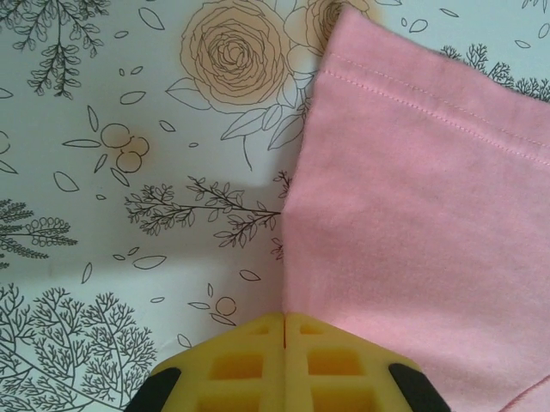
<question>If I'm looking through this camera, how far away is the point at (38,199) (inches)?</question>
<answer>Roughly 4.4 inches</answer>
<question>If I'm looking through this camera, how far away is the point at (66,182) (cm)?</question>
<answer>Roughly 11.2 centimetres</answer>
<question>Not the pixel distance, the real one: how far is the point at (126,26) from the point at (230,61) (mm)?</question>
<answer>Roughly 37 millimetres</answer>
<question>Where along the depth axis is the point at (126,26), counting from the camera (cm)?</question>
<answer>Roughly 11.3 centimetres</answer>
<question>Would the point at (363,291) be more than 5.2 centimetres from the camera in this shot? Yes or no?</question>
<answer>Yes</answer>
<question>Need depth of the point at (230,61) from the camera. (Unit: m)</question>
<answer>Roughly 0.120 metres</answer>
